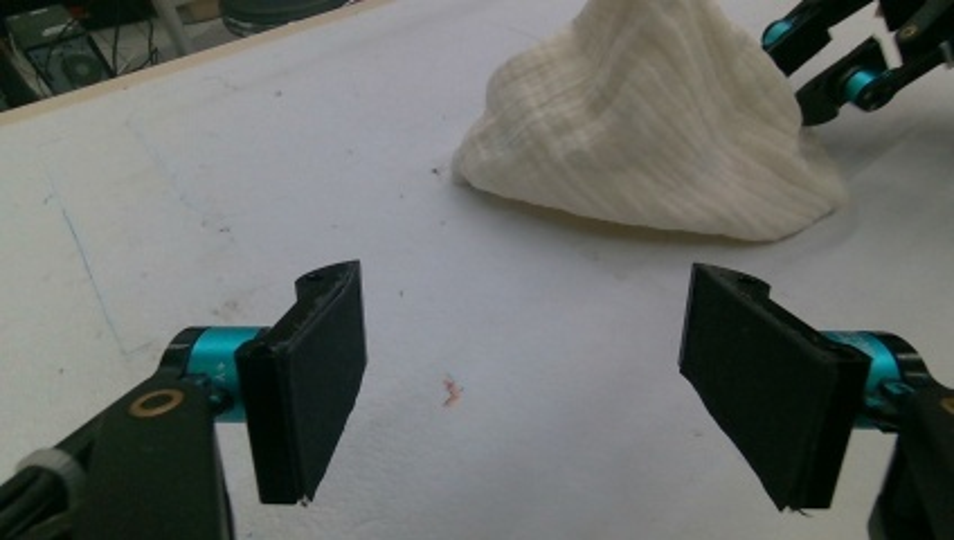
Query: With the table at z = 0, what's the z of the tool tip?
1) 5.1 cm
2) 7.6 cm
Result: 2)
